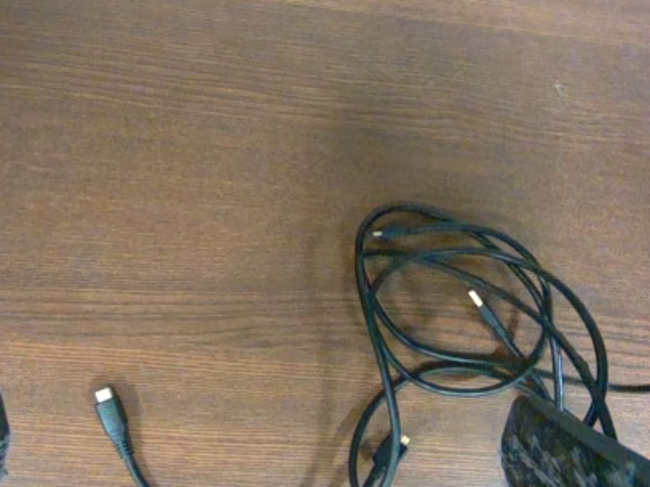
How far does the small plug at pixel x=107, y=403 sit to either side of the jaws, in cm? Left: 10.1 cm.
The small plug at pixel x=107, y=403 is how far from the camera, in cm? Around 33.2 cm.
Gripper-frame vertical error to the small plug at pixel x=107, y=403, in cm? Down: 17.0 cm.
